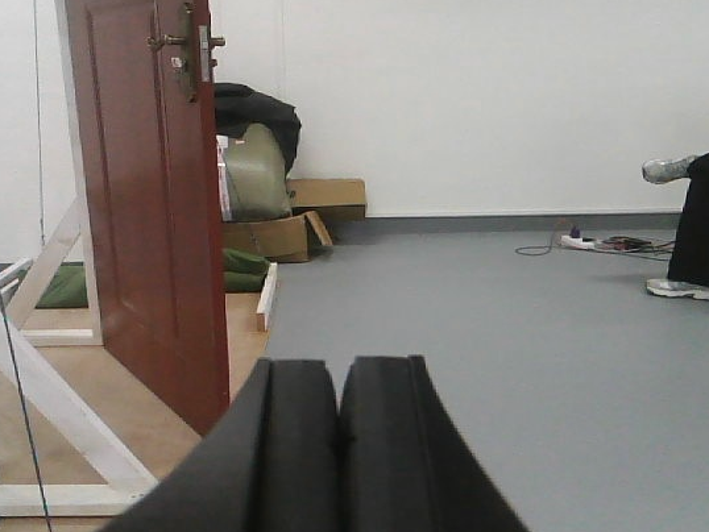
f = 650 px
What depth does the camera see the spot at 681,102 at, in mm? About 3735 mm.
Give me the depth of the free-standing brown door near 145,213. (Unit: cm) About 182.2 cm.
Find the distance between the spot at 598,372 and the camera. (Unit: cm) About 220.4 cm.
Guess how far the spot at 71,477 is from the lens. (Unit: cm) About 161.4 cm.
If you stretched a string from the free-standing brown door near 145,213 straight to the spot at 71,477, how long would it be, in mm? About 701 mm.
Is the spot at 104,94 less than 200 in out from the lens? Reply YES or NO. YES.
